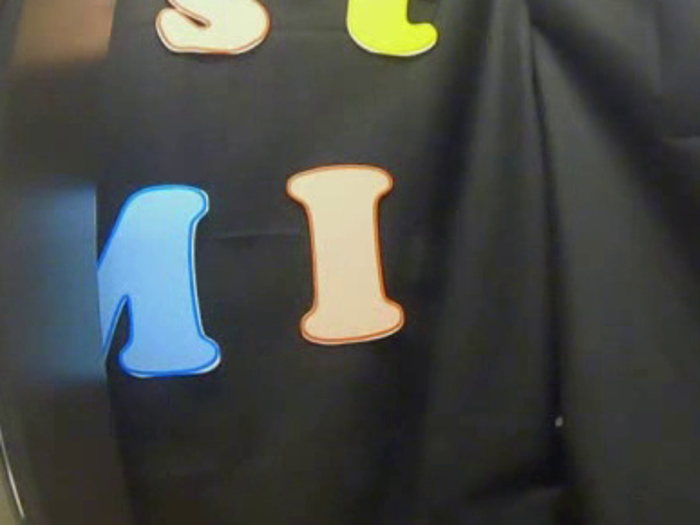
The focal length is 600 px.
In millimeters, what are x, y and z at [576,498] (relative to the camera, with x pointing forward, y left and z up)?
(794, -358, -423)

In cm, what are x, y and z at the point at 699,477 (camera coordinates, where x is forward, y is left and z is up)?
(64.3, -48.5, -33.0)

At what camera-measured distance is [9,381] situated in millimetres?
327

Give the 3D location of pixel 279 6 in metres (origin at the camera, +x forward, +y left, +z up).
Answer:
(0.874, 0.125, 0.487)

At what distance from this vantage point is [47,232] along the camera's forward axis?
0.441m

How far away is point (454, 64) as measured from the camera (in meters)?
0.914

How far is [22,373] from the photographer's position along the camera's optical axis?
35.4cm

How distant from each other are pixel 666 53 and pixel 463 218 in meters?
0.425

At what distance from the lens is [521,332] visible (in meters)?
0.851

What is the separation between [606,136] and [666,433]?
1.654 ft

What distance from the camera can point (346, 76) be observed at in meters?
0.879

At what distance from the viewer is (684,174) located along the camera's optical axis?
68.4 cm

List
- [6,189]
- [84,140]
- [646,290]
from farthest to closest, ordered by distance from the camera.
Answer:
[646,290] > [84,140] > [6,189]

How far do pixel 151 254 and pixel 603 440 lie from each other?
726 millimetres

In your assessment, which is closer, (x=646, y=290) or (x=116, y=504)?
(x=116, y=504)

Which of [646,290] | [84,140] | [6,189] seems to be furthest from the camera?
[646,290]

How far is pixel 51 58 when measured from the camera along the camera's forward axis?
1.335 feet

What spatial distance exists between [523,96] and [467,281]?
36.3 centimetres

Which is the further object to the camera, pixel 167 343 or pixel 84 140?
pixel 167 343

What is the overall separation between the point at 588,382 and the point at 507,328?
0.518 feet

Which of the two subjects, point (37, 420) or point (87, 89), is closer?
point (37, 420)

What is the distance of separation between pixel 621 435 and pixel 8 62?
0.879 m

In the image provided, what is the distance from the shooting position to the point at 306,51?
0.871 meters
